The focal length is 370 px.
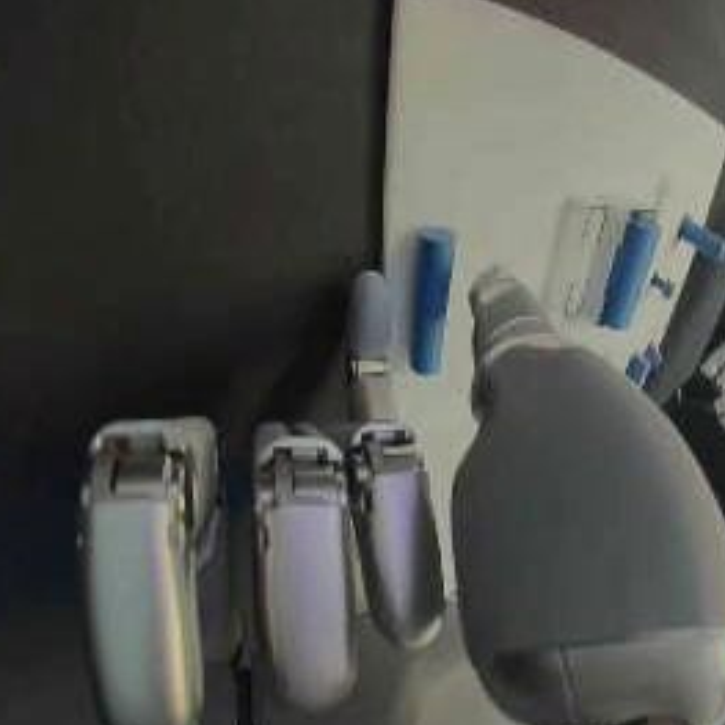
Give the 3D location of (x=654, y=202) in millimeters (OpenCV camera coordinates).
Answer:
(213, -102, 211)

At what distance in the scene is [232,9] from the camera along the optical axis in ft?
0.284

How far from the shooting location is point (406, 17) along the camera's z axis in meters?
0.104

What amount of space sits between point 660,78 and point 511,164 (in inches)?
5.70

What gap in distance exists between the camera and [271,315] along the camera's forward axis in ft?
0.446

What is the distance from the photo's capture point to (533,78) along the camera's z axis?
13.2 cm

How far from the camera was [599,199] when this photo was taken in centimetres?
18.3

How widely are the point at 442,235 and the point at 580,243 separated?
10.4cm

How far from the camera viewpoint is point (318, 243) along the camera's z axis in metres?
0.132

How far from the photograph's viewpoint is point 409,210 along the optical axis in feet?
0.451

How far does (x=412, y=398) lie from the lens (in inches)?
7.18

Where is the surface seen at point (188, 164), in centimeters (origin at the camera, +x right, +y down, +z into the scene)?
(-5.4, -4.7, 10.2)

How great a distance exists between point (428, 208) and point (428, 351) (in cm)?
4.8

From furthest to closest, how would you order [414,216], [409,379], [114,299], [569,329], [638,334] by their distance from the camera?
[638,334] → [569,329] → [409,379] → [414,216] → [114,299]

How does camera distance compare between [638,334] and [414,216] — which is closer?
[414,216]

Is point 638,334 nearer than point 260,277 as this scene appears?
No

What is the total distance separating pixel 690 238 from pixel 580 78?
7.63 inches

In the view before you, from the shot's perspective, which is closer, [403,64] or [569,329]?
[403,64]

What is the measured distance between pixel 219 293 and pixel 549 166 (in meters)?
0.154

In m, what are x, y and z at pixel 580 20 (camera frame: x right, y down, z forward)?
(0.094, -0.132, 0.127)

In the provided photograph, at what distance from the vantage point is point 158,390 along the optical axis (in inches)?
5.02

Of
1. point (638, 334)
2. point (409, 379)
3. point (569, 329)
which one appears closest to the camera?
point (409, 379)
